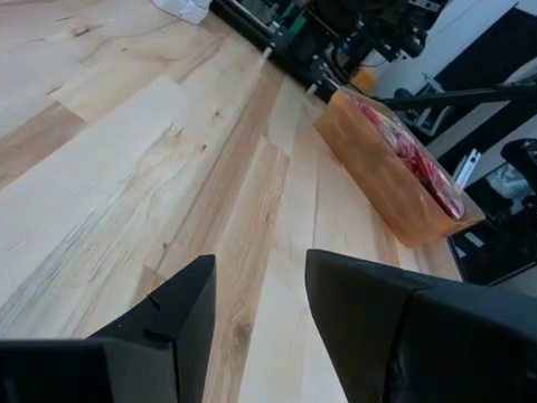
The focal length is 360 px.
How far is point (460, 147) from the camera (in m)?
0.728
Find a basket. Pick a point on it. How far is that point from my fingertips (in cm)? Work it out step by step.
Where the fingertips would meet: pixel (259, 269), depth ≈ 11.0 cm
Basket: pixel (382, 177), depth ≈ 50.0 cm
Forward = object depth − fingertip depth = 50.0 − 11.0 = 39.0 cm
Right of the fingertips ≈ 20.6 cm
Down from the fingertips ≈ -5.8 cm
Distance = √(forward² + right² + down²) = √(39.0² + 20.6² + (-5.8)²) = 44.5 cm
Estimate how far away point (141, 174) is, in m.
0.281
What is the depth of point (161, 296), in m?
0.074
